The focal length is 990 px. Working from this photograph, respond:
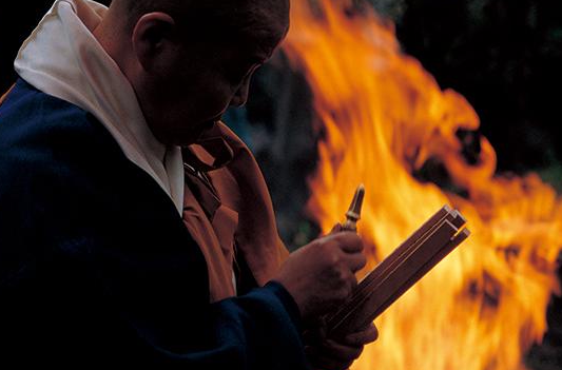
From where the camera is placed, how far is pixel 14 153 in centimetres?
174

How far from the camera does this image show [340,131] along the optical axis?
18.1ft

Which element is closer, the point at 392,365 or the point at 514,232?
the point at 392,365

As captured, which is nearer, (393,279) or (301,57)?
(393,279)

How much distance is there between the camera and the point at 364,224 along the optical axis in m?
5.11

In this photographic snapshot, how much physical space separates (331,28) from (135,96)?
13.8 ft

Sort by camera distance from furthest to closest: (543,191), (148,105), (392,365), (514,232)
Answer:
(543,191), (514,232), (392,365), (148,105)

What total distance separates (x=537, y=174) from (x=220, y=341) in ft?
20.2

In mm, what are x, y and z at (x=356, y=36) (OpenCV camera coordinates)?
(466, -913, 6099)

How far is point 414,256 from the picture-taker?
7.08ft

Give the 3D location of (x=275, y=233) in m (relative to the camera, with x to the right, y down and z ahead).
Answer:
(-0.01, 0.12, 2.38)

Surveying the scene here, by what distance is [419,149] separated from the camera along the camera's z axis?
215 inches

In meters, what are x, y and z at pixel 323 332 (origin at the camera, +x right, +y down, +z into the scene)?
(0.09, 0.33, 2.20)

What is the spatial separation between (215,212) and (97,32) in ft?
1.54

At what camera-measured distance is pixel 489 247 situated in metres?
5.32

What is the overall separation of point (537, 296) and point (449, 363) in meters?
1.00

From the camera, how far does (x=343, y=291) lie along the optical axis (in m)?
2.05

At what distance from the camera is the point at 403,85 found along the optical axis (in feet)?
18.6

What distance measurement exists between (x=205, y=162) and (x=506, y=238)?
3.49 m

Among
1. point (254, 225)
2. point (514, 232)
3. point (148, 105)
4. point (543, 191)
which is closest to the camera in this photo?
point (148, 105)

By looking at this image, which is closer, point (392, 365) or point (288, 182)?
point (392, 365)

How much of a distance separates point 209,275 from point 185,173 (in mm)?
289

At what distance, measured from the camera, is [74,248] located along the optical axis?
168 cm
